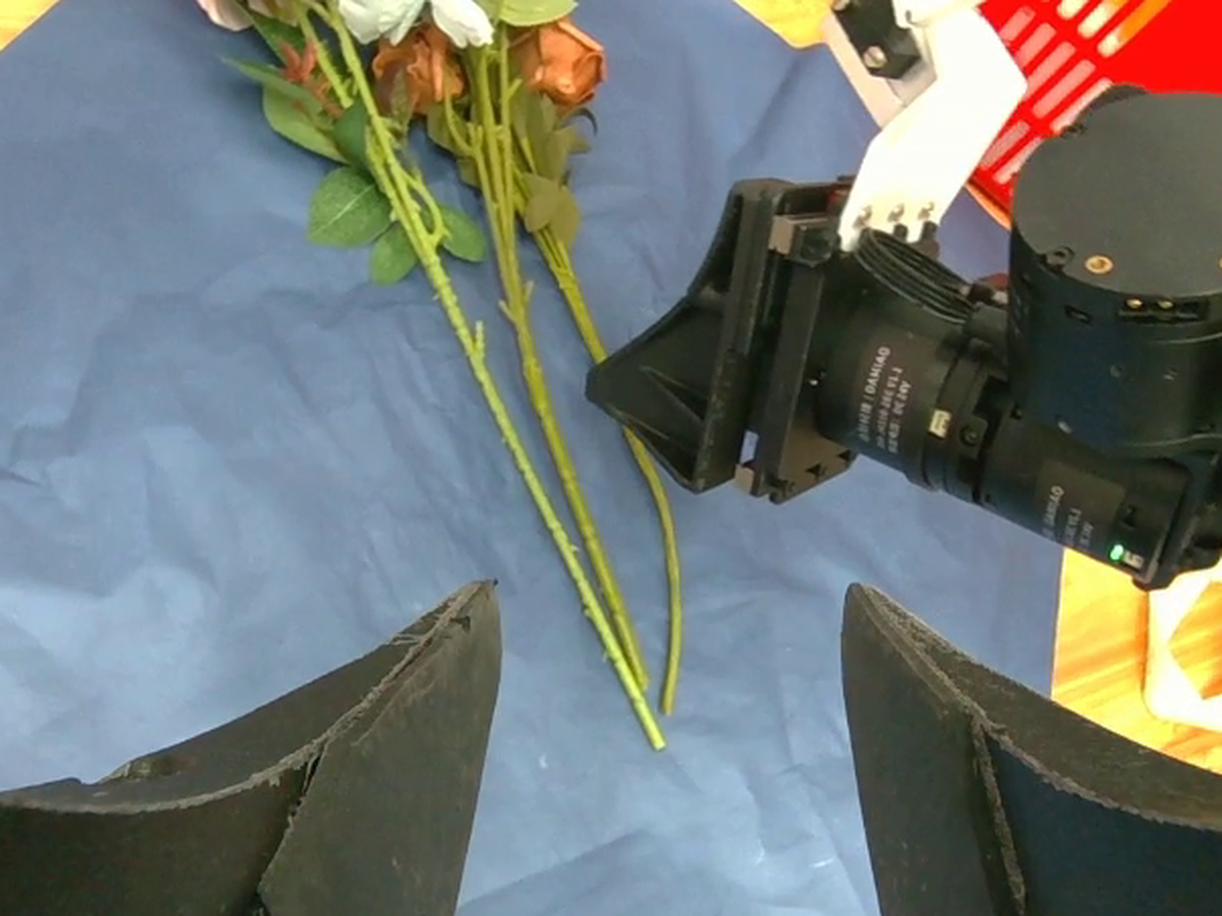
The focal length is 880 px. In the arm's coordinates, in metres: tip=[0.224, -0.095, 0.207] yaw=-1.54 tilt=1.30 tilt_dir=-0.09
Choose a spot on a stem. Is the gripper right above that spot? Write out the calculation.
Stem: at (390, 173)
Going straight down, the gripper lands at: (441, 727)
Error right in the picture ~ -0.049 m
Error up in the picture ~ 0.219 m
Picture right, in the arm's axes = (cos(yaw), sin(yaw)) = (cos(-1.54), sin(-1.54)) = (0.031, -1.000)
Picture up, in the arm's axes = (-sin(yaw), cos(yaw)) = (1.000, 0.031)
Move = error right * picture right + error up * picture up = -0.049 * (0.031, -1.000) + 0.219 * (1.000, 0.031) = (0.217, 0.056) m
New position = tip + move = (0.224, -0.095) + (0.217, 0.056) = (0.441, -0.039) m
Length of the move = sqrt(0.217**2 + 0.056**2) = 0.224 m
Lined up (within 0.02 m)? 0.224 >= 0.02, so no
